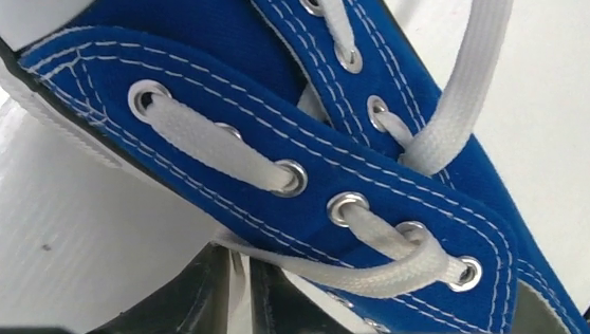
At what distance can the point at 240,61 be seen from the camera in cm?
10.1

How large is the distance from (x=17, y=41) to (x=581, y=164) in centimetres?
23.9

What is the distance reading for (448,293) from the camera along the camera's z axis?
11.6 cm

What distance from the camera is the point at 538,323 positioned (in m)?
0.133

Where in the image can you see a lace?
(352, 275)

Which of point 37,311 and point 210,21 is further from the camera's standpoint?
point 37,311

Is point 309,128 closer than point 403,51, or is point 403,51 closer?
point 309,128

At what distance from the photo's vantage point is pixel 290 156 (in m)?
0.102

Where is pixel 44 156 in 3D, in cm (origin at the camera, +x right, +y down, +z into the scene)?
(-7.2, -0.3, 12.6)

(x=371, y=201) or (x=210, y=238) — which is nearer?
(x=371, y=201)

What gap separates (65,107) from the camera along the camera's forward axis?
101 mm

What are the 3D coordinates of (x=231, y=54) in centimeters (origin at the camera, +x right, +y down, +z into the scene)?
(-1.4, -2.4, 10.0)

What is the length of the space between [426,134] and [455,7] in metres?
0.087

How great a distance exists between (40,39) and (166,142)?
3.2 cm

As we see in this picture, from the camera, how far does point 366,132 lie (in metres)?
0.114

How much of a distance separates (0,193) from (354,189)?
9.8 cm

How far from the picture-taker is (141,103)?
0.313ft

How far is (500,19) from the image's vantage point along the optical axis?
10.1 cm
